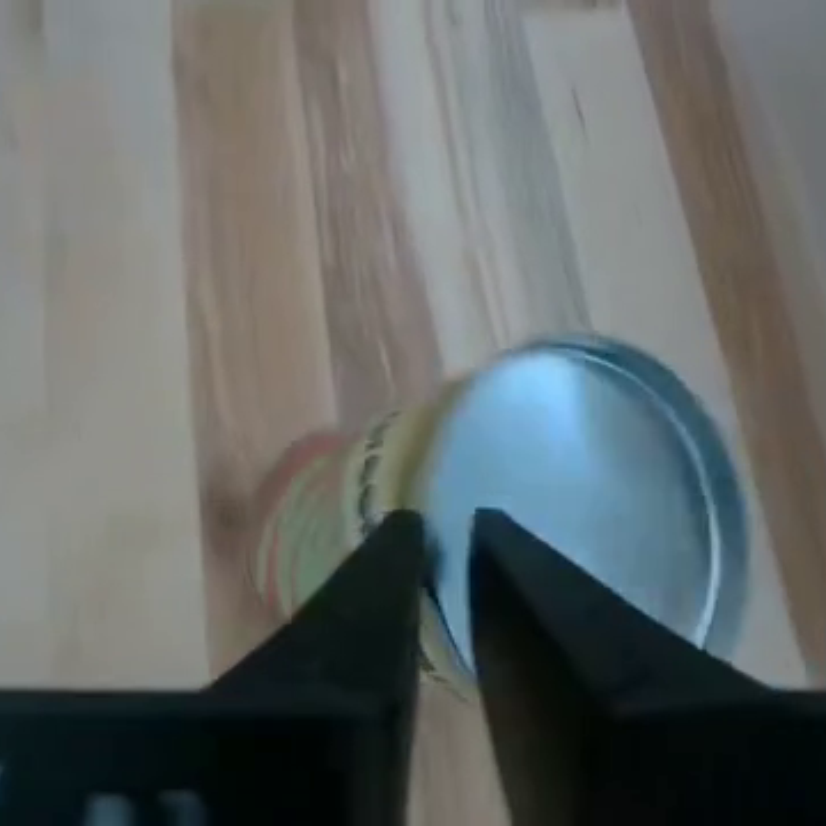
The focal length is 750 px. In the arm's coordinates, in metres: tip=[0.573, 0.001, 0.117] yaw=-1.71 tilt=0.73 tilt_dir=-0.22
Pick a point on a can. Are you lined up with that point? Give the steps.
Can: at (565, 437)
Where the gripper would land if lowered vertically: (438, 551)
Offset right in the image ≈ 0.022 m
Offset up in the image ≈ 0.020 m
Image right, in the arm's axes = (cos(yaw), sin(yaw)) = (cos(-1.71), sin(-1.71)) = (-0.139, -0.990)
Image up, in the arm's axes = (-sin(yaw), cos(yaw)) = (0.990, -0.139)
Move = offset right × image right + offset up × image up = 0.022 × (-0.139, -0.990) + 0.020 × (0.990, -0.139) = (0.017, -0.025) m
Goal = tip + move = (0.573, 0.001) + (0.017, -0.025) = (0.590, -0.024) m
Length of the move = √(0.017² + (-0.025)²) = 0.030 m
Lined up (within 0.02 m)? 0.030 ≥ 0.02, so no
